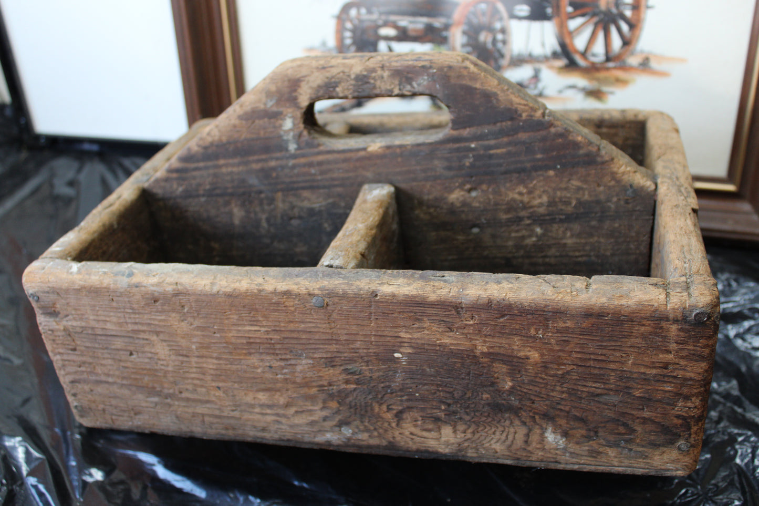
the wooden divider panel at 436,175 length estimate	325 mm
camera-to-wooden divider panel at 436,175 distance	671 mm
